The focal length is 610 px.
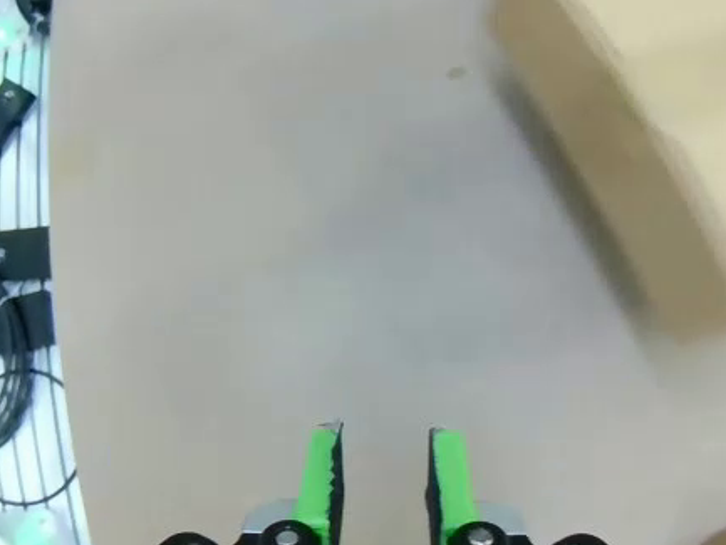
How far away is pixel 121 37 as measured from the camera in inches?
19.59

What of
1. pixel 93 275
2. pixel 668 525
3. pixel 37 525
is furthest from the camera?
pixel 37 525

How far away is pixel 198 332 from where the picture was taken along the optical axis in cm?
43.2

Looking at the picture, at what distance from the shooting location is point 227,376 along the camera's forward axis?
0.42m

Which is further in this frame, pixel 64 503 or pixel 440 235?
pixel 64 503

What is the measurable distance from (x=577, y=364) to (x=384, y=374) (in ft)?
0.46

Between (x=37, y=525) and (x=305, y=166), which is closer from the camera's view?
(x=305, y=166)

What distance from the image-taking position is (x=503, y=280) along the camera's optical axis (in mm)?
433

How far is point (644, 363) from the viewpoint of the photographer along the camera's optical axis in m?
0.41

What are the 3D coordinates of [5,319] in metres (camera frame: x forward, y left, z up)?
(0.567, 0.378, -0.047)

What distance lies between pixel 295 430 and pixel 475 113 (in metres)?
0.28

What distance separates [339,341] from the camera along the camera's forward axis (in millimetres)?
427

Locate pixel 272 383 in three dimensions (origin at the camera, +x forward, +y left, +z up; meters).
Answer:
(0.422, 0.064, -0.078)

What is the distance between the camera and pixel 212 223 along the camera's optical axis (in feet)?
1.48

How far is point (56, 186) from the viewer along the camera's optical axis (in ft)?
1.52

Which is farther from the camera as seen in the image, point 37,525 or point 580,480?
point 37,525

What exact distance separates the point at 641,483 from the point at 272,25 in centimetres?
47.1

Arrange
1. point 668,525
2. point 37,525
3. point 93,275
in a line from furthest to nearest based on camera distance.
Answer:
point 37,525 → point 93,275 → point 668,525

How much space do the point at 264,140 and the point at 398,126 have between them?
0.10 metres

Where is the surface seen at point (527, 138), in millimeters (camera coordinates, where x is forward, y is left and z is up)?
(458, -129, 106)

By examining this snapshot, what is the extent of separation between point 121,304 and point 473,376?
26.7 centimetres

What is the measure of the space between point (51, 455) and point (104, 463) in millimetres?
204

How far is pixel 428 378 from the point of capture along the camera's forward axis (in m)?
0.42
